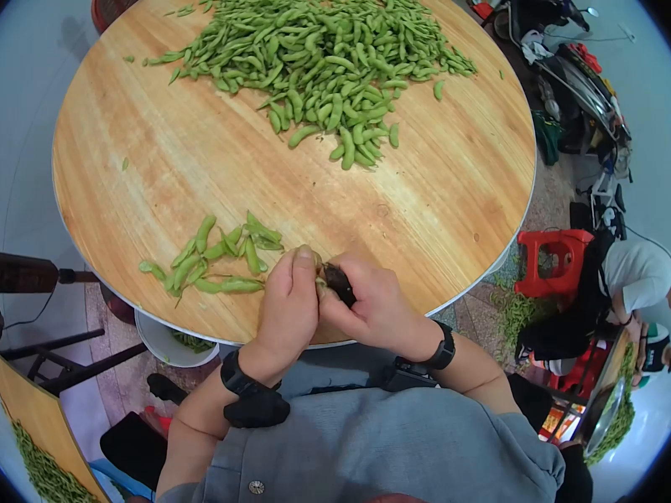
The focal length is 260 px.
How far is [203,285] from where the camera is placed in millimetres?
288

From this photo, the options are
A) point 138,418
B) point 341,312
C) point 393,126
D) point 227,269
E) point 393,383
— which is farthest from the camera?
point 138,418

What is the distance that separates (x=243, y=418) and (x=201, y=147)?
34.0cm

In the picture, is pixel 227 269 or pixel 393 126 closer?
pixel 227 269

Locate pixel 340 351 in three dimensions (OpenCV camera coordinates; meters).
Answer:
(0.007, 0.142, 0.348)

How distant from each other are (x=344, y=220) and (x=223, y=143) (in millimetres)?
199

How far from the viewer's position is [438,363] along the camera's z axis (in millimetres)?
262

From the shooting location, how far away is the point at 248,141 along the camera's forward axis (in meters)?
0.316

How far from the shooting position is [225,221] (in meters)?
0.300

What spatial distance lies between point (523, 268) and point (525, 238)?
0.614ft

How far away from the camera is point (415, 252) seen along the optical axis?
34.1 cm

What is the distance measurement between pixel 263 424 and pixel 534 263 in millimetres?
1537

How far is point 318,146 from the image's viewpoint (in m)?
0.329

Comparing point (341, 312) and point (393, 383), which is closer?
point (341, 312)

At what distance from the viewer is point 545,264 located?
1.288 meters

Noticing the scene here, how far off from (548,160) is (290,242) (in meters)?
2.118

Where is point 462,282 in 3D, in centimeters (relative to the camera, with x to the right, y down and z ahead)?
(19.0, 4.7, 35.1)

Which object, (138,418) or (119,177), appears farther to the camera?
(138,418)

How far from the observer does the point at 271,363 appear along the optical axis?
0.729ft

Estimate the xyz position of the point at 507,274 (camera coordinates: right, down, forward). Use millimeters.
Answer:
(1003, 141, 1251)

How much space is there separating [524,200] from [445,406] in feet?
1.336

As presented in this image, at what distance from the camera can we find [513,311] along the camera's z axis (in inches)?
48.80

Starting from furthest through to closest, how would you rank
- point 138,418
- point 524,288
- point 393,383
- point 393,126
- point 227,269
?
point 524,288 > point 138,418 > point 393,126 > point 227,269 > point 393,383
